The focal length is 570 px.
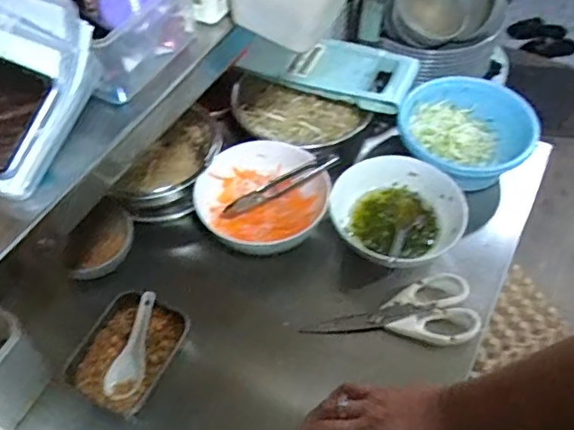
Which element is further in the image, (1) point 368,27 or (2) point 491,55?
(2) point 491,55

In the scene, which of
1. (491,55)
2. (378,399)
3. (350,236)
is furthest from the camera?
(491,55)

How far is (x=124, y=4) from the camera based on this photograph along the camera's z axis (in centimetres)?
42.7

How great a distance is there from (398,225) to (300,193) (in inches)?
5.61

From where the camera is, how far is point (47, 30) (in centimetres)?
37.1

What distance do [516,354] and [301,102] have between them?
1.01 meters

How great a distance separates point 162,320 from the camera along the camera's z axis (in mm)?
689

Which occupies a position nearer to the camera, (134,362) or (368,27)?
(134,362)

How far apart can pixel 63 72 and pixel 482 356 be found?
1.39m

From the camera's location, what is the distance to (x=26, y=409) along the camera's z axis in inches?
28.43

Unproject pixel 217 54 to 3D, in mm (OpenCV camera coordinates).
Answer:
(-104, -240, 855)

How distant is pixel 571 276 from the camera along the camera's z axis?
1736 mm

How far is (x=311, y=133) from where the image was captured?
868 millimetres

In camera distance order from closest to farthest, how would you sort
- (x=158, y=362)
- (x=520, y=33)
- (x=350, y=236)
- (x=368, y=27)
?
(x=158, y=362)
(x=350, y=236)
(x=368, y=27)
(x=520, y=33)

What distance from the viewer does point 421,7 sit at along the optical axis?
93.5 cm

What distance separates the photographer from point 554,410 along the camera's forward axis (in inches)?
18.64

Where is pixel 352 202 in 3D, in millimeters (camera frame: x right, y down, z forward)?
(95, -18, 828)

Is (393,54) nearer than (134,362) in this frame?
No

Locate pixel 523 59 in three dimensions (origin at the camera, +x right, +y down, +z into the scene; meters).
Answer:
(1.006, -0.659, 2.429)

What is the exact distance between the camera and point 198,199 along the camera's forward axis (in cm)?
76.3

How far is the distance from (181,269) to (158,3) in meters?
0.56

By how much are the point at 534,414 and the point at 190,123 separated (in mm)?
601

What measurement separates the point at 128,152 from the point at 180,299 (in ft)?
0.92
